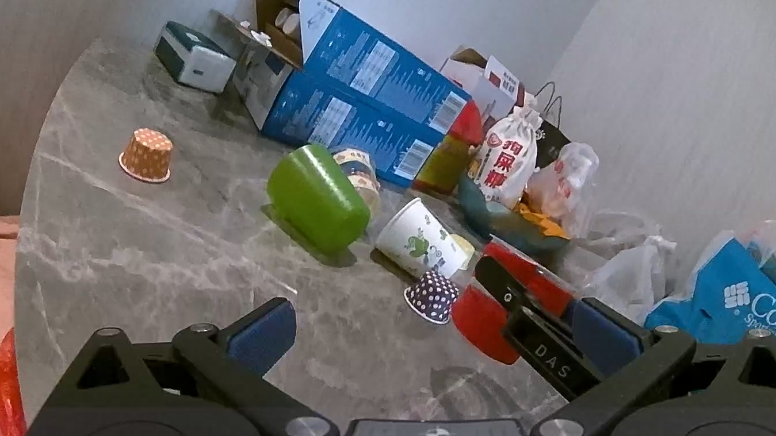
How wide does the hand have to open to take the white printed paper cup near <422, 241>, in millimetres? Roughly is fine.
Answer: 81 mm
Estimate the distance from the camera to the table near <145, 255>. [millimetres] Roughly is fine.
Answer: 221 mm
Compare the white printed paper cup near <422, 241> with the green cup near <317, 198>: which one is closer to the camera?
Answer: the green cup
